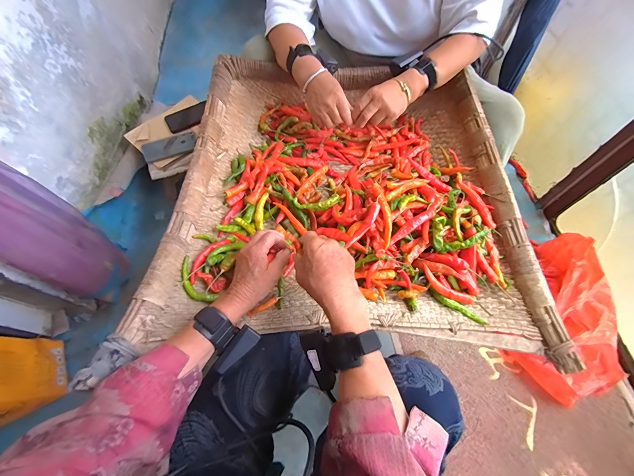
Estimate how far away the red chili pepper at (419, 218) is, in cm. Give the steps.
Opposite edges: (389, 244), (443, 200)
Actual span ≈ 12.3 cm
Span in the image = √((443 − 389)² + (244 − 200)²) = 70 px
Focal length ≈ 290 px
Distance = focal length × actual span ÷ span in the image = 290 × 12.3 ÷ 70 = 51.0 cm
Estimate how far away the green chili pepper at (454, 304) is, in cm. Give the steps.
Opposite edges: (431, 293), (487, 322)
Actual span ≈ 10.8 cm
Span in the image = √((487 − 431)² + (322 − 293)²) = 63 px
Distance = focal length × actual span ÷ span in the image = 290 × 10.8 ÷ 63 = 49.7 cm
